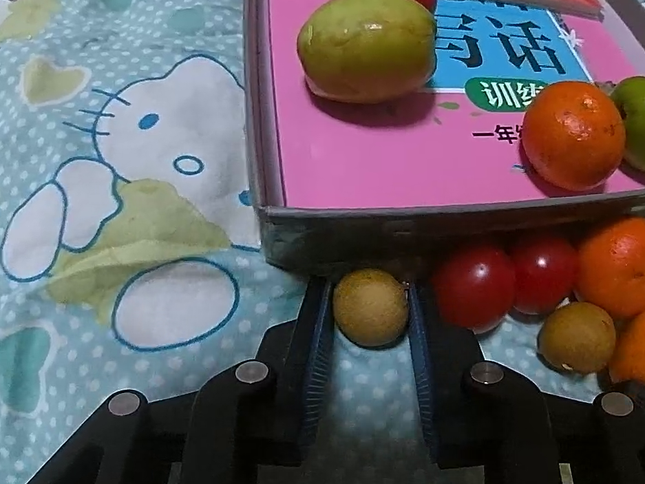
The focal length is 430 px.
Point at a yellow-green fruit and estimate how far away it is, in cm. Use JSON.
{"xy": [366, 47], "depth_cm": 12.9}
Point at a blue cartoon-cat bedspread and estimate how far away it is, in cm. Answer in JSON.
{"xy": [73, 56], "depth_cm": 13.5}
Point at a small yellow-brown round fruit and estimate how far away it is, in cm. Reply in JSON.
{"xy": [371, 317], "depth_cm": 10.9}
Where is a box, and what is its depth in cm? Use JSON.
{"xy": [314, 242], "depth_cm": 10.8}
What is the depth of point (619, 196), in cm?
12.2
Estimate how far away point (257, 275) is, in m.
0.113
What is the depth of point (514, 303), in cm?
13.2
